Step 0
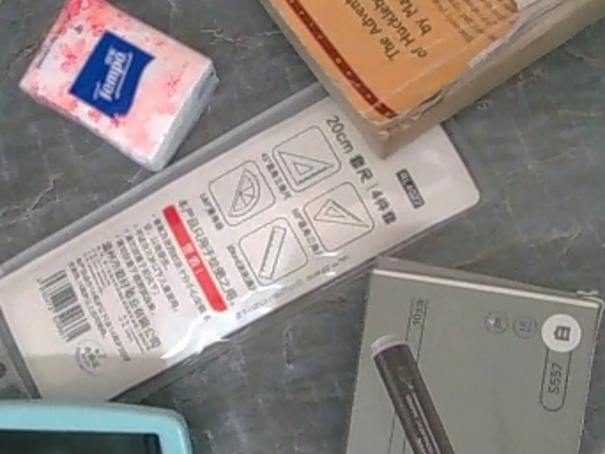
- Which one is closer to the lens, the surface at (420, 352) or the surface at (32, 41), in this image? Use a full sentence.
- For the surface at (420, 352) versus the surface at (32, 41), closer to the camera is the surface at (420, 352).
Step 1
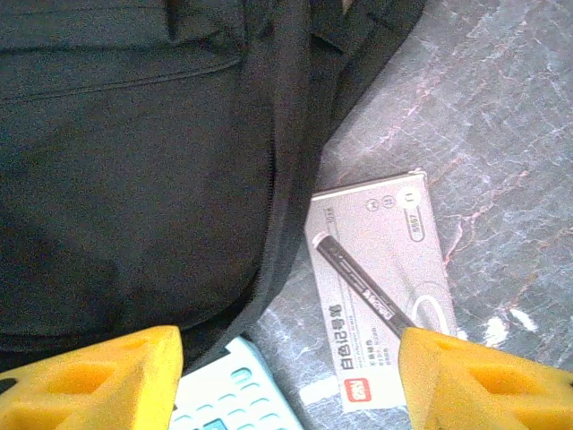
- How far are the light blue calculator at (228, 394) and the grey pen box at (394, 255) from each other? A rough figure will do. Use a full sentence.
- The distance separating the light blue calculator at (228, 394) and the grey pen box at (394, 255) is roughly 17 cm.
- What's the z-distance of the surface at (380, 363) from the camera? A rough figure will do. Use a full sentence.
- The surface at (380, 363) sits 23 cm from the camera.
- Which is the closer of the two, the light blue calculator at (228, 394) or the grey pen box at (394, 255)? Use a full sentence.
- In the comparison between the light blue calculator at (228, 394) and the grey pen box at (394, 255), the closer to the camera is the grey pen box.
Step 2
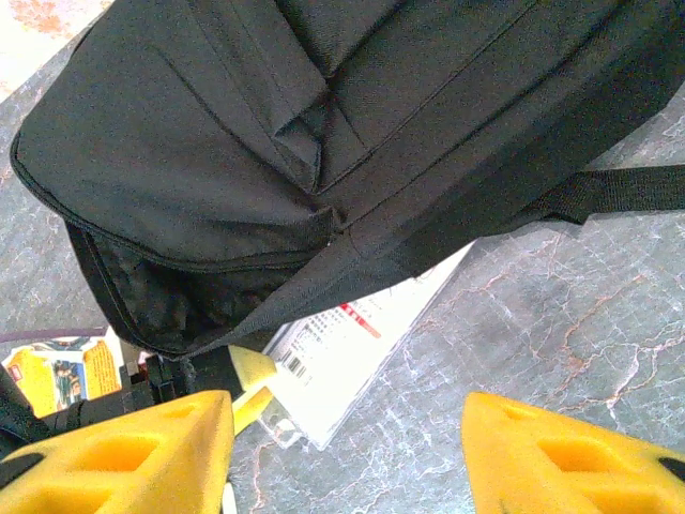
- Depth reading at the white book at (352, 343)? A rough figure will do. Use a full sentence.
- Seen from the camera, the white book at (352, 343) lies at a depth of 32 cm.
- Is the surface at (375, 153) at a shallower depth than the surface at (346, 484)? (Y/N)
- Y.
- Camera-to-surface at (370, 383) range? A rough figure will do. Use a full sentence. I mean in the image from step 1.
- The depth of the surface at (370, 383) is 23 cm.
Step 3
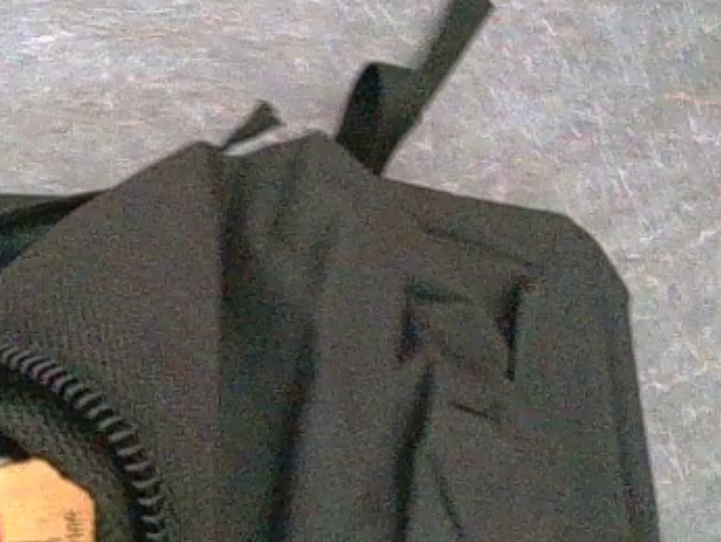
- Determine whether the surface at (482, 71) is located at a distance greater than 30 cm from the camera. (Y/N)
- Y.
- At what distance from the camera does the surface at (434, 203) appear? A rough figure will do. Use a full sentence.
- The distance from the camera to the surface at (434, 203) is 35 cm.
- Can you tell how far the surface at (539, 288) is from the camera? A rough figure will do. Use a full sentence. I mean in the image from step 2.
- Relative to the camera, the surface at (539, 288) sits at a depth of 27 cm.
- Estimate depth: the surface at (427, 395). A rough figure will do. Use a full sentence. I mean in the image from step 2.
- The camera's distance to the surface at (427, 395) comes out to 30 cm.
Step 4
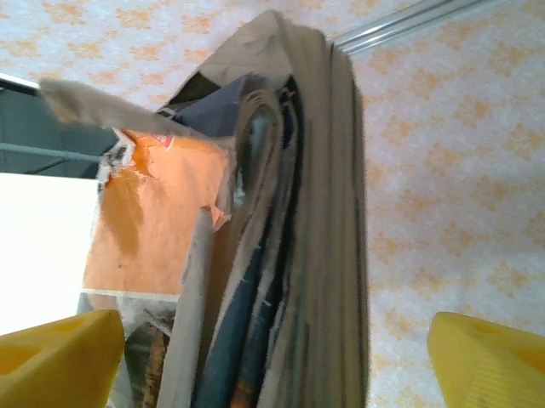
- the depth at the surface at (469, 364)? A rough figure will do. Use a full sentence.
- The surface at (469, 364) sits 8 cm from the camera.
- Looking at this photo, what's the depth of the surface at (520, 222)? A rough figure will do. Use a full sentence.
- The estimated depth of the surface at (520, 222) from the camera is 53 cm.
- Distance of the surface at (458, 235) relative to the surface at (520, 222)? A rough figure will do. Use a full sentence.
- The distance of the surface at (520, 222) from the surface at (458, 235) is about 9 cm.
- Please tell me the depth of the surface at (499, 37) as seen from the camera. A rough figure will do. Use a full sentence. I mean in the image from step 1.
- Relative to the camera, the surface at (499, 37) sits at a depth of 24 cm.
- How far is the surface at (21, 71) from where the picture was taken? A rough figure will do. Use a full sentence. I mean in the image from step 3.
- The camera sees the surface at (21, 71) at a depth of 38 cm.
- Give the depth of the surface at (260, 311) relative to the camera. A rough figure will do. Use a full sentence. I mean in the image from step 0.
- Looking through the camera, the surface at (260, 311) is about 31 cm away.
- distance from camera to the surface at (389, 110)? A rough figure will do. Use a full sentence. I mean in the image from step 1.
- The distance from the camera to the surface at (389, 110) is 26 cm.
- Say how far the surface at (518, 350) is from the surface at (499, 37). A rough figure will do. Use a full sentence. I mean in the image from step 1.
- Taking depth into account, the surface at (518, 350) and the surface at (499, 37) are 22 cm apart.
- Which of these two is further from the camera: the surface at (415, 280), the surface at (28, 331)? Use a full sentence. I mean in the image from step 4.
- Between the surface at (28, 331) and the surface at (415, 280), the one that lies farther from the camera is the surface at (415, 280).
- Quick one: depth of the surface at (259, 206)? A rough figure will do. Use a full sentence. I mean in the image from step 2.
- The distance between the lens and the surface at (259, 206) is 25 cm.
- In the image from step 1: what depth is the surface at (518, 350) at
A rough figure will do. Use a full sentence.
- The distance from the camera to the surface at (518, 350) is 25 cm.
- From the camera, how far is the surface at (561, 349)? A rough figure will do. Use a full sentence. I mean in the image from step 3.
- The camera depth at the surface at (561, 349) is 37 cm.
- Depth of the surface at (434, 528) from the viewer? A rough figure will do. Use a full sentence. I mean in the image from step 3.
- The surface at (434, 528) lies at roughly 31 cm from the camera.
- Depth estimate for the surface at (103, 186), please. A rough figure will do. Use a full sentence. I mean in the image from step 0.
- The surface at (103, 186) has a depth from the camera of 33 cm.
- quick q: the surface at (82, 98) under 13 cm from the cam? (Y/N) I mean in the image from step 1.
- N.
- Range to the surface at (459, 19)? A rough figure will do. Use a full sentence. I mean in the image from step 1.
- The image puts the surface at (459, 19) at a depth of 25 cm.
